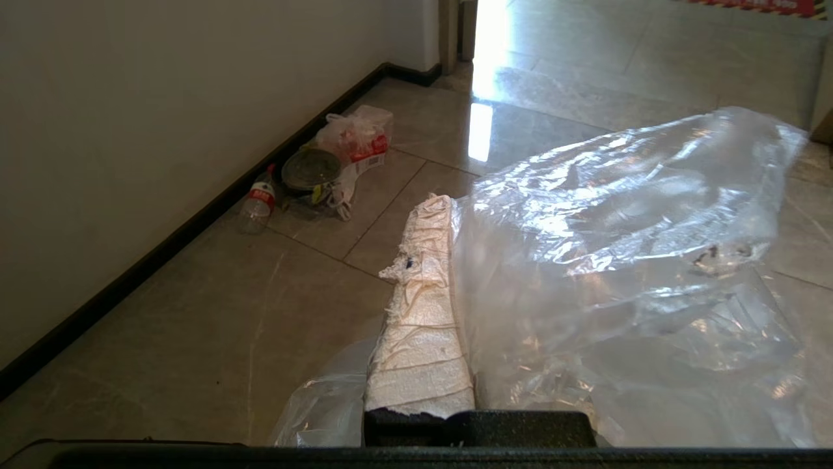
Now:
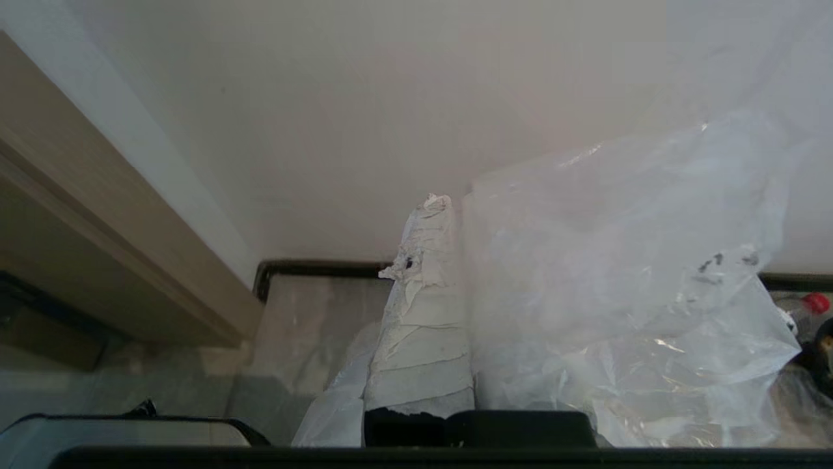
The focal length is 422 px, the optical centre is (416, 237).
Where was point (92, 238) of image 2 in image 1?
out of view
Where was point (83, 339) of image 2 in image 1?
out of view
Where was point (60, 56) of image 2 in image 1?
out of view
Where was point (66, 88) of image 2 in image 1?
out of view
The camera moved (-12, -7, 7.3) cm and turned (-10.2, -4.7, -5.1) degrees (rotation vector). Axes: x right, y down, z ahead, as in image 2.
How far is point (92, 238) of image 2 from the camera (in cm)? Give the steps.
Match in image 1: out of view, so can't triangulate
Depth: about 42.5 cm
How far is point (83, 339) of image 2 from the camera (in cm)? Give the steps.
Match in image 1: out of view, so can't triangulate
Depth: about 71.1 cm
